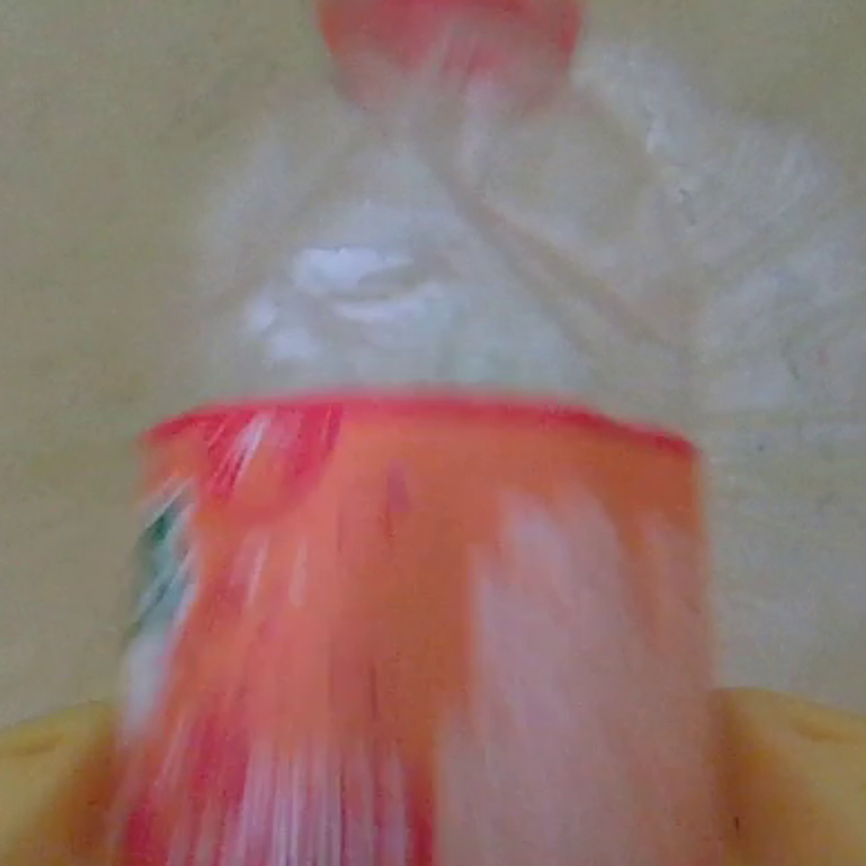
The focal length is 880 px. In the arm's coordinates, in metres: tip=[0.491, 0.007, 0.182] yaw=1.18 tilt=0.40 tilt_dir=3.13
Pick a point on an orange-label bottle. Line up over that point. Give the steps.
Orange-label bottle: pixel (428, 629)
Going straight down, the gripper lands at: (426, 736)
Offset right in the image: about 0.004 m
Offset up in the image: about 0.018 m
Image right, in the arm's axes = (cos(yaw), sin(yaw)) = (cos(1.18), sin(1.18)) = (0.381, 0.925)
Image up, in the arm's axes = (-sin(yaw), cos(yaw)) = (-0.925, 0.381)
Move = offset right * image right + offset up * image up = 0.004 * (0.381, 0.925) + 0.018 * (-0.925, 0.381) = (-0.015, 0.011) m
Target = tip + move = (0.491, 0.007) + (-0.015, 0.011) = (0.476, 0.018) m
Length of the move = sqrt((-0.015)^2 + 0.011^2) = 0.019 m
Already lined up (within 0.02 m)? 0.019 < 0.02, so yes
